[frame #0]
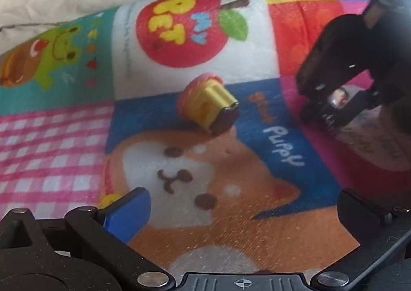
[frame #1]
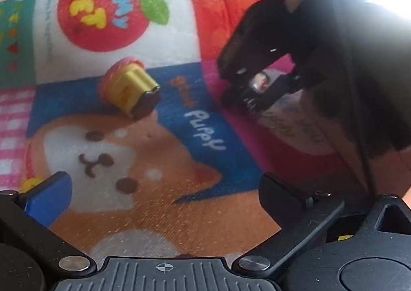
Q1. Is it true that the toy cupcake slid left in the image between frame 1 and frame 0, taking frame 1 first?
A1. No.

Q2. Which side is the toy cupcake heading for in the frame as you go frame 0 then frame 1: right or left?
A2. Left.

